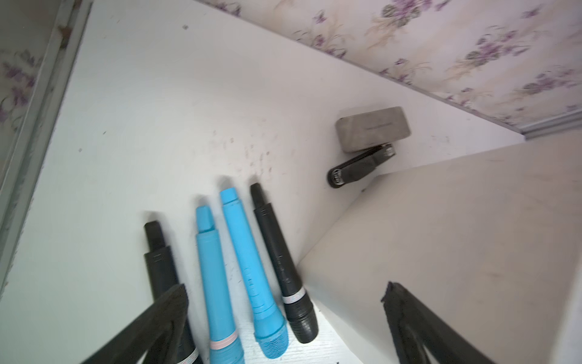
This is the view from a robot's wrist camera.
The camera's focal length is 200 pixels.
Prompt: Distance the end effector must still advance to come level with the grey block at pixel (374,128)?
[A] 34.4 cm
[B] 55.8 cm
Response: A

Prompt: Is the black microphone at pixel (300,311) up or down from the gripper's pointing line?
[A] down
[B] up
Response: A

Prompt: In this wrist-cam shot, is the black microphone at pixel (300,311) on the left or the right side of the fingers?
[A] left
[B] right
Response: B

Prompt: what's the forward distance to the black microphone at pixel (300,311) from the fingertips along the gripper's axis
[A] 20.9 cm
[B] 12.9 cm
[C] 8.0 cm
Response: B

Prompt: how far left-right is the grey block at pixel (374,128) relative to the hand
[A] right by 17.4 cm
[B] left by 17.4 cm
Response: A

